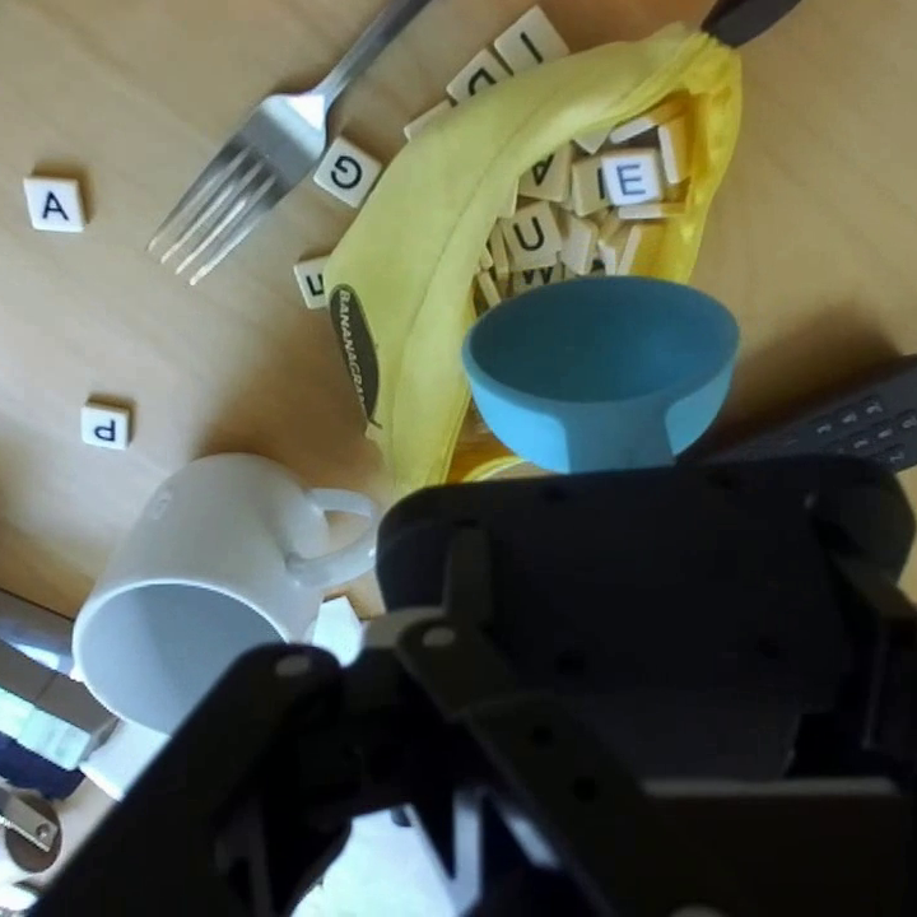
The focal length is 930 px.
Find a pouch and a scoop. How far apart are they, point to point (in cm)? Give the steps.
Pouch: at (422, 242), depth: about 31.0 cm
Scoop: at (600, 344), depth: about 22.5 cm
Offset in the image plane: about 6.6 cm
Depth offset = 31.0 - 22.5 = 8.5 cm
Distance = sqrt(offset in the image plane^2 + depth offset^2) = sqrt(6.6^2 + 8.5^2) = 10.8 cm
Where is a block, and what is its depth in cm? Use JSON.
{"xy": [631, 177], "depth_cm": 31.5}
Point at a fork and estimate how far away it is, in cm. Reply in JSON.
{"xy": [288, 127], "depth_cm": 32.7}
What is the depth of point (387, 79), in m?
0.32
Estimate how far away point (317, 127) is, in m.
0.33
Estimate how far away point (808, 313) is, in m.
0.36
